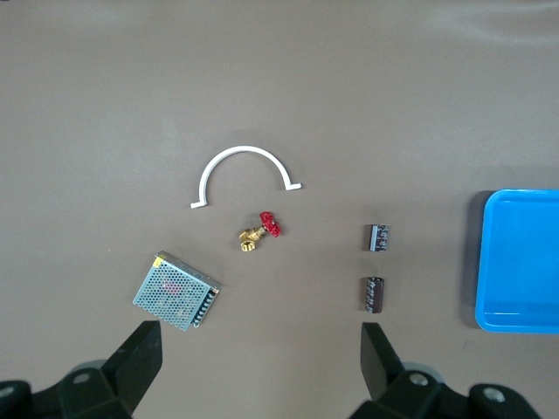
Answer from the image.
> does the camera sit more than 1000 millimetres from the spot at pixel (63, 248)
Return a boolean.
false
> is the spot at pixel (179, 141) further away than 800 millimetres from cam
Return a boolean.
false
> How far into the scene is the power supply at pixel (176, 291), counting from the camera? I need it in millimetres. Number only.
618
> How far does the camera sit from the spot at pixel (235, 368)? I need it in millimetres. Number only.
662
> Depth reading at the spot at pixel (376, 52)? I need it in millimetres. Number only.
605
> Please tell me the depth of the spot at pixel (257, 167) as seen from the camera. I need it in millimetres. Number only.
624
> From this vantage point, how far off is the spot at pixel (283, 88)? I need it in millimetres. Number only.
610
